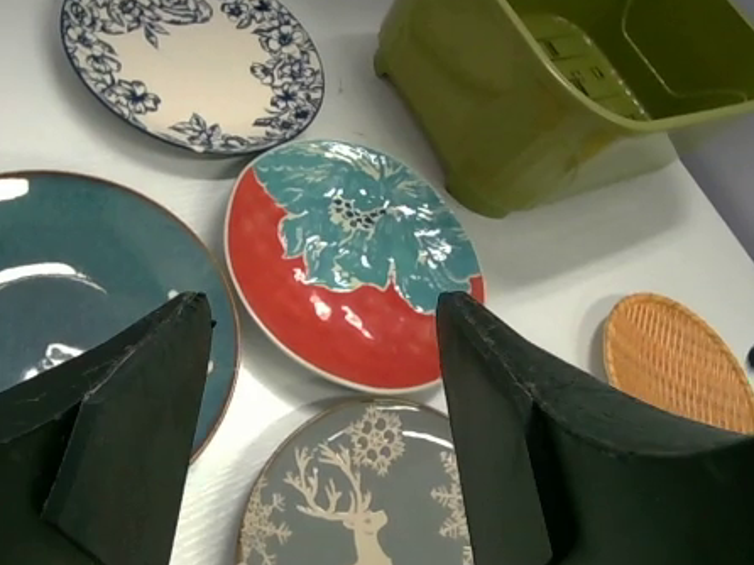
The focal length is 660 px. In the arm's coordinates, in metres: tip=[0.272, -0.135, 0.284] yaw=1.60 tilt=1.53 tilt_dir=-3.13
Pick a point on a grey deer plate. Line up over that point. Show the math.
Grey deer plate: at (354, 533)
Spot straight below the gripper: (126, 540)
Offset right in the image ≈ 0.135 m
Offset up in the image ≈ 0.015 m
Image right, in the arm's axes = (cos(yaw), sin(yaw)) = (cos(1.60), sin(1.60)) = (-0.029, 1.000)
Image up, in the arm's axes = (-sin(yaw), cos(yaw)) = (-1.000, -0.029)
Move = offset right × image right + offset up × image up = 0.135 × (-0.029, 1.000) + 0.015 × (-1.000, -0.029) = (-0.019, 0.135) m
New position = tip + move = (0.272, -0.135) + (-0.019, 0.135) = (0.253, 0.000) m
Length of the move = √((-0.019)² + 0.135²) = 0.136 m
Already lined up (within 0.02 m)? 0.136 ≥ 0.02, so no
